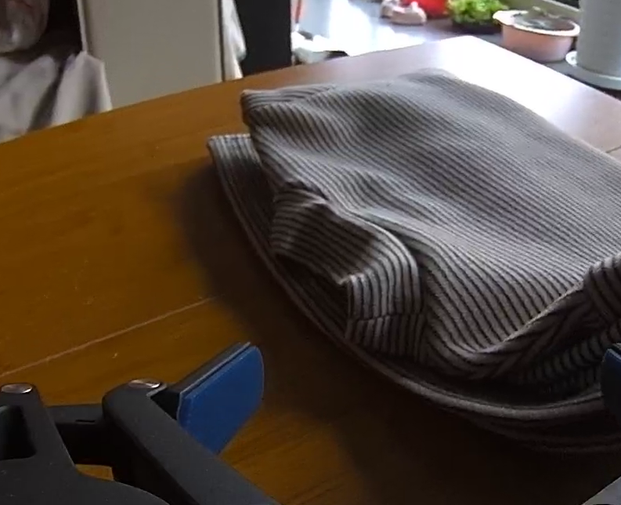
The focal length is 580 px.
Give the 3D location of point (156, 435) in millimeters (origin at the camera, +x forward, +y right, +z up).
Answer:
(88, -25, -29)

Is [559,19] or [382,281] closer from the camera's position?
[382,281]

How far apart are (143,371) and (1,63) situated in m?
0.809

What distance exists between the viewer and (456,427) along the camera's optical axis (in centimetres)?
20.5

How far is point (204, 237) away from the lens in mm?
311

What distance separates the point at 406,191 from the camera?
0.895 ft

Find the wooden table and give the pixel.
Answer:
[37,240]

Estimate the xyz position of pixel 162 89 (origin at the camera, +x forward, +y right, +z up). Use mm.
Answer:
(920, -250, 259)

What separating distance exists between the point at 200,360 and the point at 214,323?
23 mm

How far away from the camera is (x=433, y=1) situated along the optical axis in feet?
8.423

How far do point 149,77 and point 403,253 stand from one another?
2.601ft

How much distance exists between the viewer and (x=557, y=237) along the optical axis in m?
0.238

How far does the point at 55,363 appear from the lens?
241 millimetres

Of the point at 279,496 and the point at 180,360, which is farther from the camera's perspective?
the point at 180,360

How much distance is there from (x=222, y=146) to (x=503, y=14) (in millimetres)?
2285

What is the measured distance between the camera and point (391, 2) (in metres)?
2.679

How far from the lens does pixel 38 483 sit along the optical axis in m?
0.068

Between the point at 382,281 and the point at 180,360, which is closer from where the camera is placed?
the point at 382,281
